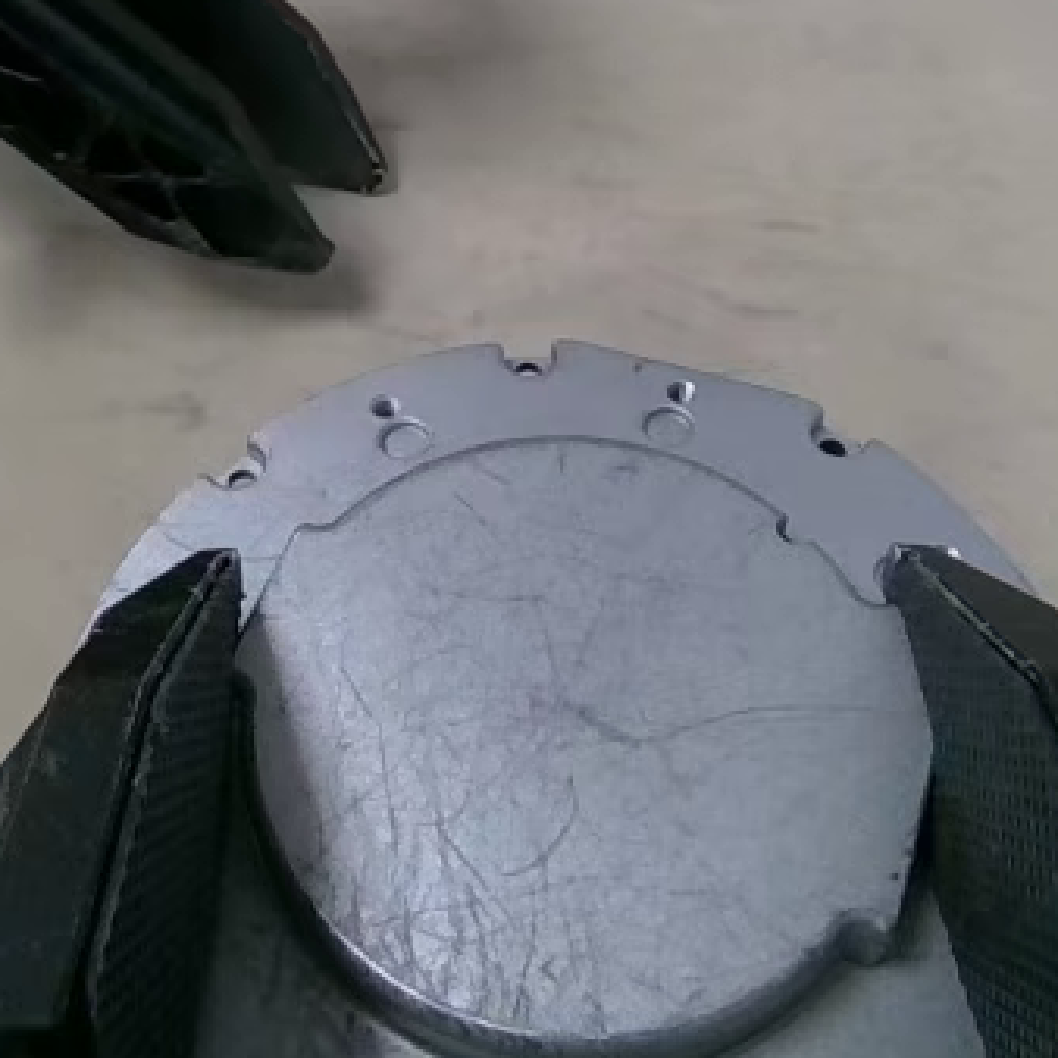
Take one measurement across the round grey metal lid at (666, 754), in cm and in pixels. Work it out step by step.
Actual size: about 6.3 cm
Edges: (420, 361), (810, 985)
Apparent size = sqrt((810 - 420)^2 + (985 - 361)^2) = 736 px
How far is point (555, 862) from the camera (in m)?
0.09
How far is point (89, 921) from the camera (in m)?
0.07
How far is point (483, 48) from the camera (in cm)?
23.5
